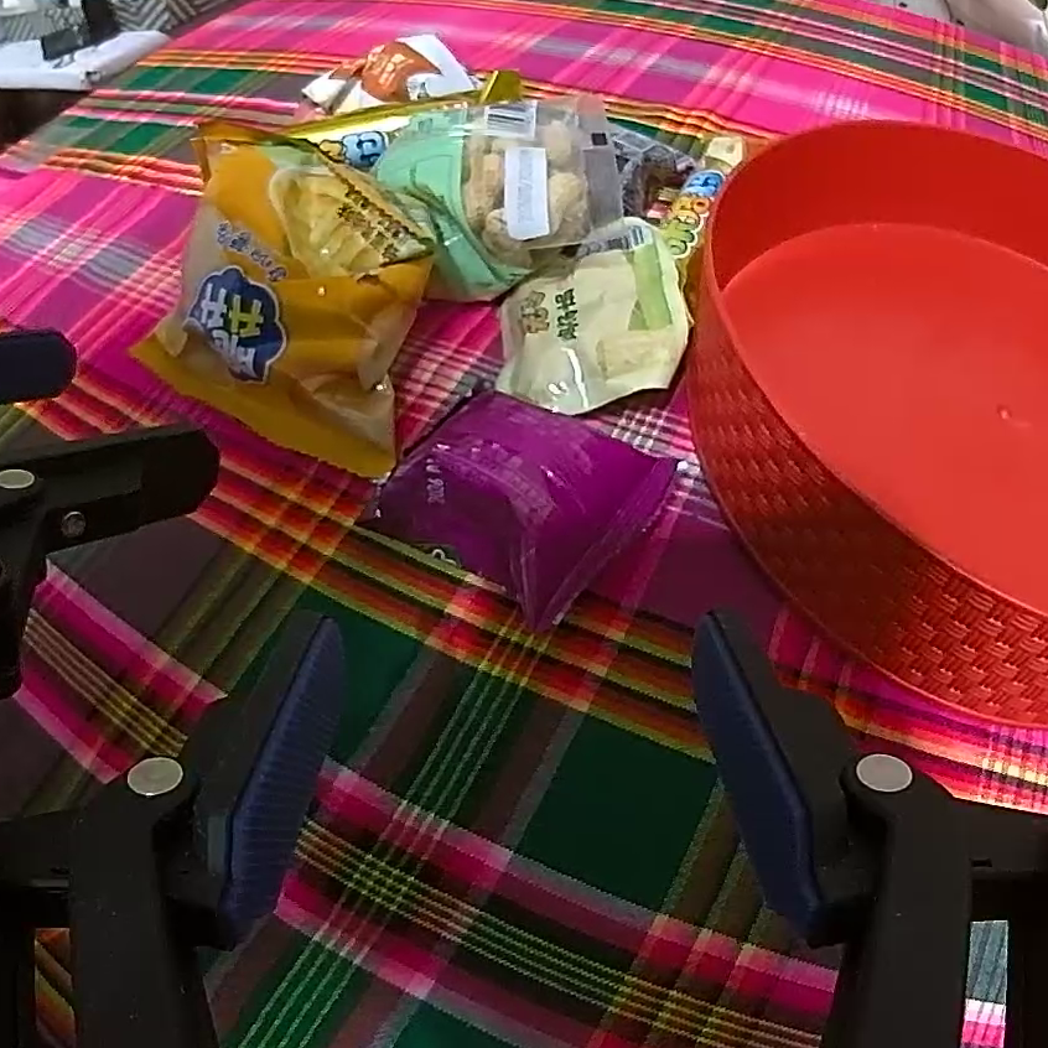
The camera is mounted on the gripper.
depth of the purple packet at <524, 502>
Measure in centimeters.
I'd say 17.0 cm.
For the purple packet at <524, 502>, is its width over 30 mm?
Yes.
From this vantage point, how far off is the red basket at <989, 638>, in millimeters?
It's roughly 129 mm from the lens.
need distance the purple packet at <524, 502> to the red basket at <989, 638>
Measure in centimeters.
Straight line: 10.6 cm.
